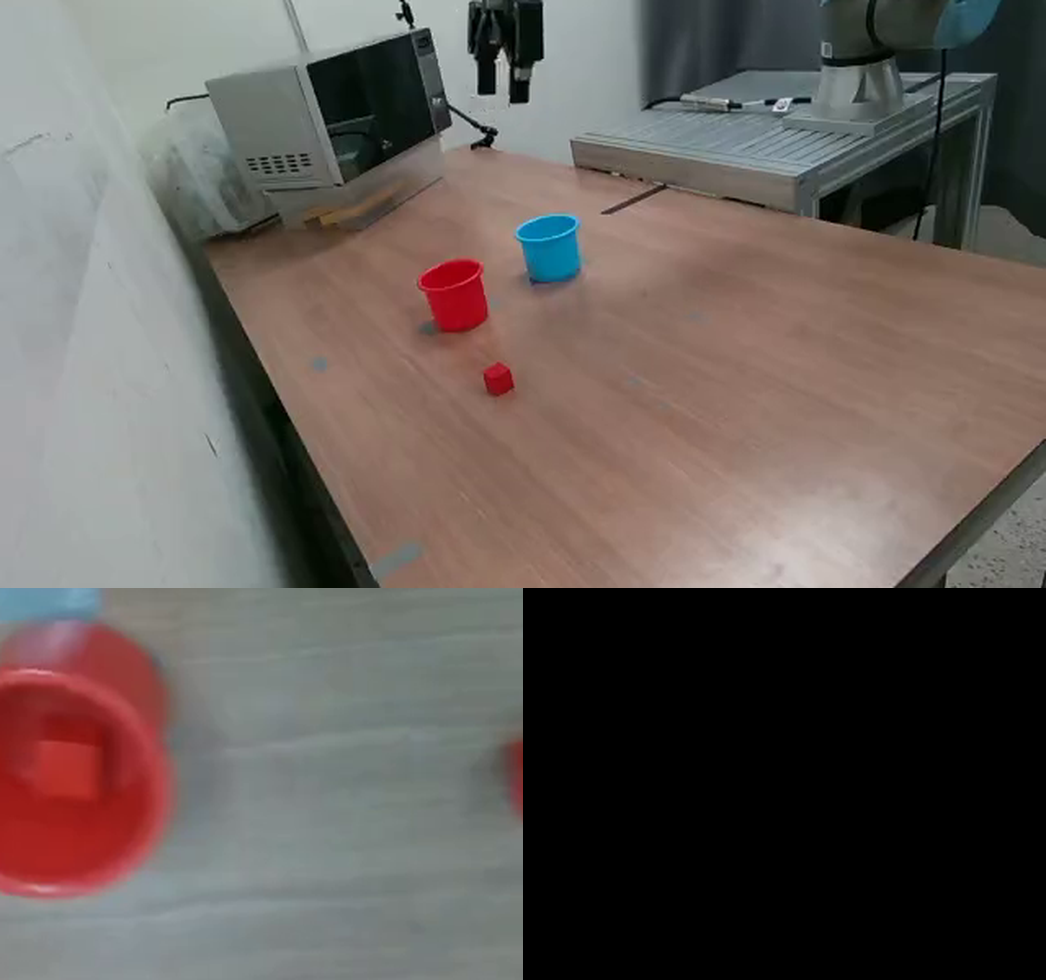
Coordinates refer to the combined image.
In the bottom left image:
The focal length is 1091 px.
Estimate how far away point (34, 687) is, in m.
0.446
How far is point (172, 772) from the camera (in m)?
0.473
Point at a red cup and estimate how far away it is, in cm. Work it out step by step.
Pixel: (61, 765)
Endpoints: (30, 626), (48, 896)
Apparent size = sqrt((48 - 30)^2 + (896 - 626)^2) = 271 px
Real size: about 10.5 cm
Depth = focal length * real size / apparent size = 1091 * 10.5 / 271 = 42.3 cm
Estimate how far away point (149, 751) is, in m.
0.386
